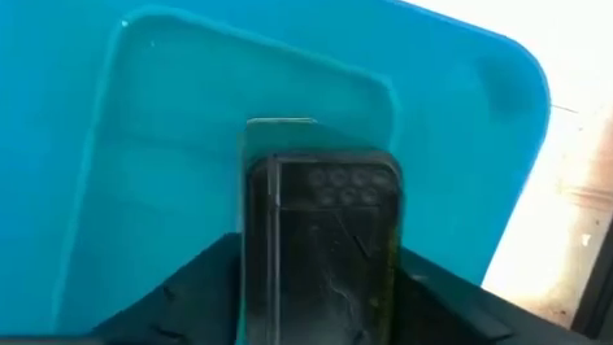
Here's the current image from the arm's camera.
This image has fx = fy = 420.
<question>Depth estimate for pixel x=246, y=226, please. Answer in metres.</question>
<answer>0.084</answer>
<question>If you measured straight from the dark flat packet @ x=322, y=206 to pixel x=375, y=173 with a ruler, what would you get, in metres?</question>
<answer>0.012</answer>
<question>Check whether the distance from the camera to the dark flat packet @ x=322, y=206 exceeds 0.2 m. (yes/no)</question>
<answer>no</answer>
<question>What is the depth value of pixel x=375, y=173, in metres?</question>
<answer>0.084</answer>
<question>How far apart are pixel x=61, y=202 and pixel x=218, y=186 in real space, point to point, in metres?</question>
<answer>0.060</answer>
